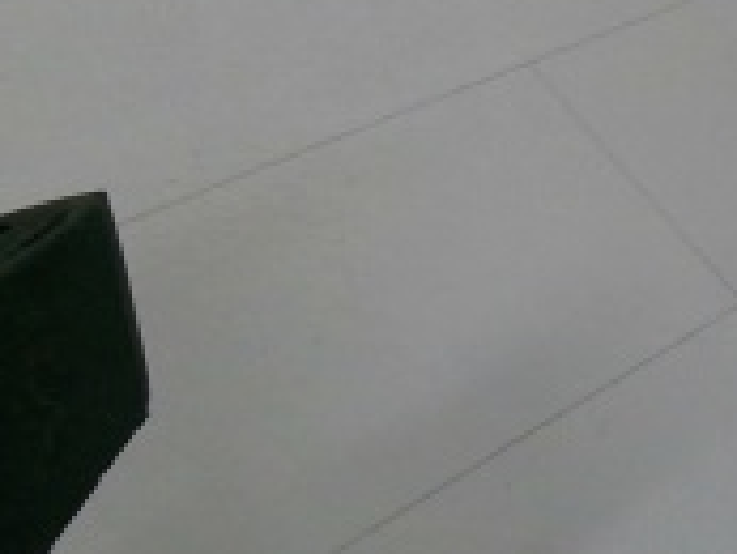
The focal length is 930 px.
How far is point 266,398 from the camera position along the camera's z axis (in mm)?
203

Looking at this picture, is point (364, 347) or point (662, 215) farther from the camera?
point (662, 215)

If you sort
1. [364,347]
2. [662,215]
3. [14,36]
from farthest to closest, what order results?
[14,36], [662,215], [364,347]

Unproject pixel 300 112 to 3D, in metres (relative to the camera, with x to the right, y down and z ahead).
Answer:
(-0.016, -0.042, 0.249)

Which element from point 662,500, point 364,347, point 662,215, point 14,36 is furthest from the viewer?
point 14,36

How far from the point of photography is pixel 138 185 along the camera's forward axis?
0.767 feet

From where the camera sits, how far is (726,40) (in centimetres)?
27.1

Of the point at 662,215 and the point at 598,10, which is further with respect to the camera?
the point at 598,10

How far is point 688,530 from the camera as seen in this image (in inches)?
7.33

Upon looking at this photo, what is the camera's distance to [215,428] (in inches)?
7.83

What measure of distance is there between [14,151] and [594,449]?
153 mm

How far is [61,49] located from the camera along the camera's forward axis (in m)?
0.258

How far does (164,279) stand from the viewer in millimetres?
219

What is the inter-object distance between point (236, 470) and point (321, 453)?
1.7cm

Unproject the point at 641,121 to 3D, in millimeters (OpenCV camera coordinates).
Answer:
(76, -43, 251)

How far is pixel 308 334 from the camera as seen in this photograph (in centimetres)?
21.2

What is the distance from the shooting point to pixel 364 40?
10.41 inches

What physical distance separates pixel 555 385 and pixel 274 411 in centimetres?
6.2

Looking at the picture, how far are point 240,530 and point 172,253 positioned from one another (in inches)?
2.71

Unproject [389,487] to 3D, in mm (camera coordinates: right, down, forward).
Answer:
(5, 44, 191)

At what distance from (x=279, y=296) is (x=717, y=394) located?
0.340 ft

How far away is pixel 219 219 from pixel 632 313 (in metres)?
0.101
